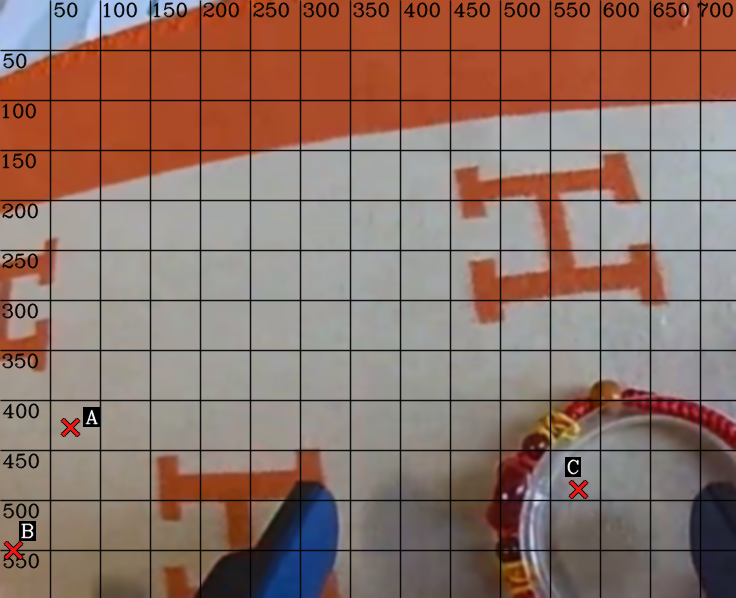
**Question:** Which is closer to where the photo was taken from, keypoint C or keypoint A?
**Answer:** Keypoint C

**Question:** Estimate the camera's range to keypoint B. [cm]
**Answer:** 15.7 cm

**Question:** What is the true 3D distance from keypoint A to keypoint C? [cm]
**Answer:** 13.6 cm

